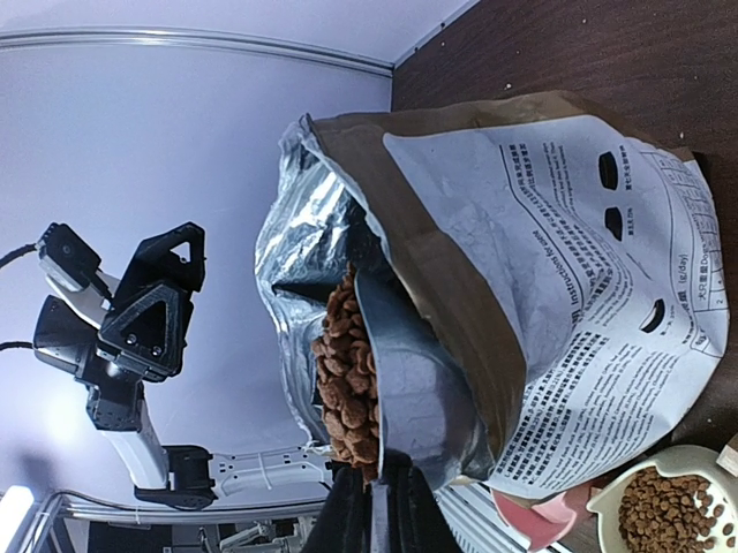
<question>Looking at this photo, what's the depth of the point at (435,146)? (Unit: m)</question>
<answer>About 0.152 meters.</answer>
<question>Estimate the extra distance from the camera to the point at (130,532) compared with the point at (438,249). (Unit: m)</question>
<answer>About 0.564 meters.</answer>
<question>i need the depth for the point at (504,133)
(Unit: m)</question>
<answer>About 0.158 meters.</answer>
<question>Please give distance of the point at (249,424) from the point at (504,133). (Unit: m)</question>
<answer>About 0.767 meters.</answer>
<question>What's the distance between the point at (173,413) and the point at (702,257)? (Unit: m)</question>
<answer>About 0.828 meters.</answer>
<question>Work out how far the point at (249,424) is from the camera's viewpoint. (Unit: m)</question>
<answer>About 0.746 meters.</answer>
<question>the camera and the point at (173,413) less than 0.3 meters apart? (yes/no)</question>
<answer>No.</answer>
